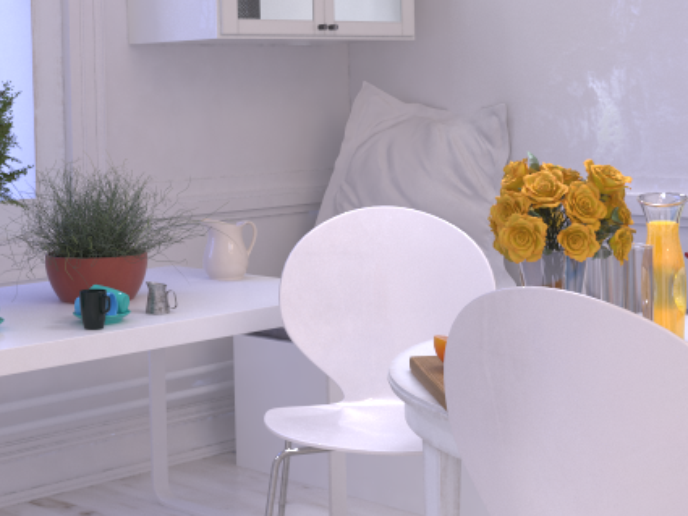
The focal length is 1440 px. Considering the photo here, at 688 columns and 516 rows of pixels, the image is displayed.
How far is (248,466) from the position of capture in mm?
4214

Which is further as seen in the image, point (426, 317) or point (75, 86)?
point (75, 86)

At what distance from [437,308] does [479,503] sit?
31.9 inches

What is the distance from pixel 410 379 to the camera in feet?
7.64

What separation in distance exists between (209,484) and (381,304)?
122 cm

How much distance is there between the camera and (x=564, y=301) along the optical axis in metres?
1.79

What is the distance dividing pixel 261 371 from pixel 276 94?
3.08 ft

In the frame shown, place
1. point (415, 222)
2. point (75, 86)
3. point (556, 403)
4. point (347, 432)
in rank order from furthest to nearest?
point (75, 86) → point (415, 222) → point (347, 432) → point (556, 403)

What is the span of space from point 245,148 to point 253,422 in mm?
865

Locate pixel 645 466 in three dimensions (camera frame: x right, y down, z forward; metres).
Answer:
(0.35, 0.24, 1.78)

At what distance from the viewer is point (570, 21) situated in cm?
420

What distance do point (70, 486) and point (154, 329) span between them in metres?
1.21

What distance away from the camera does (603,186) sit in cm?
236

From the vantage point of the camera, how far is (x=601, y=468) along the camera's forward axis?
1804 mm

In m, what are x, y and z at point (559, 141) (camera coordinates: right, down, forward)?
(0.62, -0.34, 4.27)

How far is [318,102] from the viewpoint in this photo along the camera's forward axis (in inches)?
185

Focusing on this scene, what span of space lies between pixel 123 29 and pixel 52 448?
1.21 meters

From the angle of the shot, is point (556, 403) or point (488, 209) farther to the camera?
point (488, 209)

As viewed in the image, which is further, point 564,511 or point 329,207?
point 329,207

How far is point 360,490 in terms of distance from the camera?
3925 millimetres

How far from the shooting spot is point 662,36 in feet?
13.2

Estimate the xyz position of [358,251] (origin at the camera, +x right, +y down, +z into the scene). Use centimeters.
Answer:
(3, -1, 303)

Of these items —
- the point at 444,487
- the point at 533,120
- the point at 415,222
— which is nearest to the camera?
the point at 444,487
